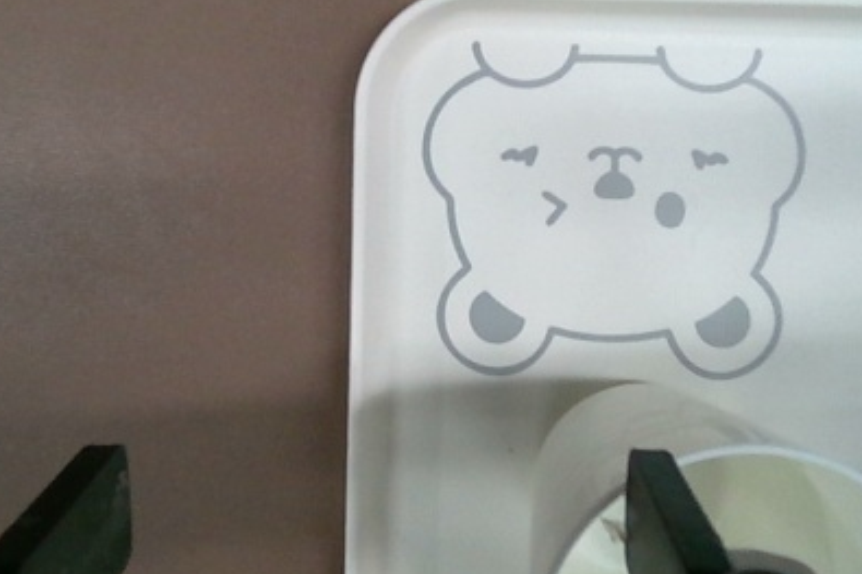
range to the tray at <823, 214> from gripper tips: 145 millimetres.
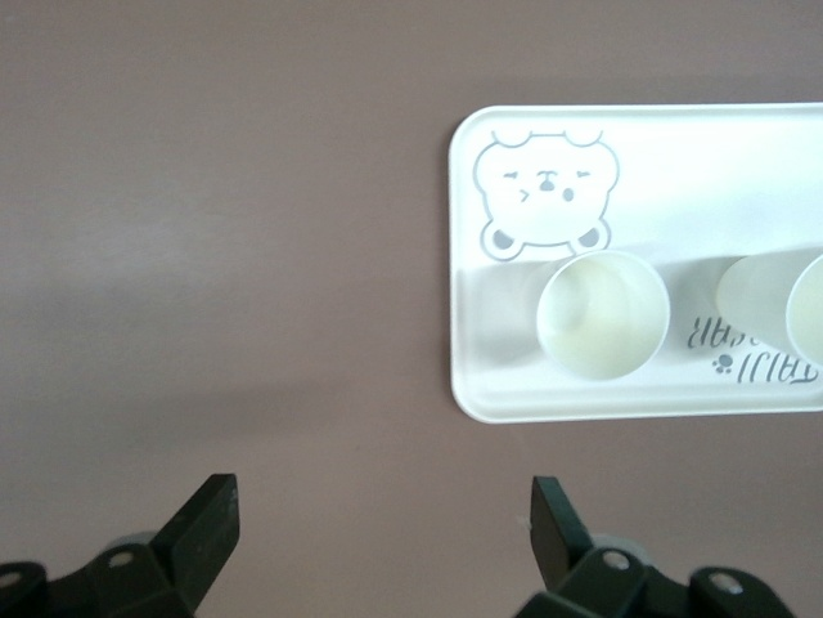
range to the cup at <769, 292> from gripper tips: 281 millimetres.
